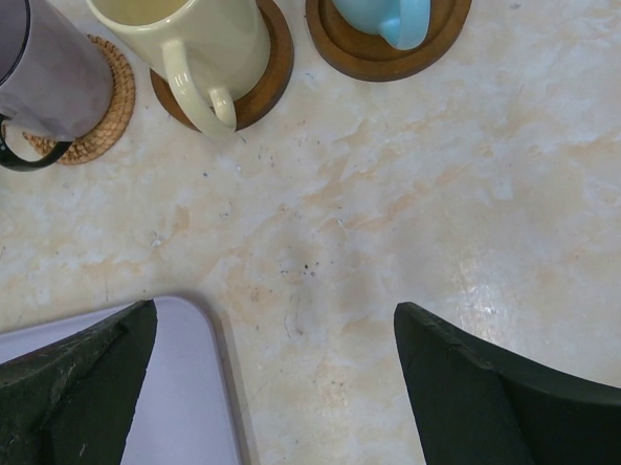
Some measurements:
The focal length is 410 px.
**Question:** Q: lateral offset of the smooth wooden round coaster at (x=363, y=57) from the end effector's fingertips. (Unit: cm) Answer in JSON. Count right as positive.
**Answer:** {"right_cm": 5.7}

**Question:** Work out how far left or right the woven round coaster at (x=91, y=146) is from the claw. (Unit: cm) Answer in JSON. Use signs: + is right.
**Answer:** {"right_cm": -14.9}

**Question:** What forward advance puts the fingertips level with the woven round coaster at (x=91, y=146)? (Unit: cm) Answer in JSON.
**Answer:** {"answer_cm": 19.2}

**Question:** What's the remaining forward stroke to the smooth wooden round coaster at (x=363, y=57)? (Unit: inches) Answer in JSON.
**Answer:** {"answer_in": 7.8}

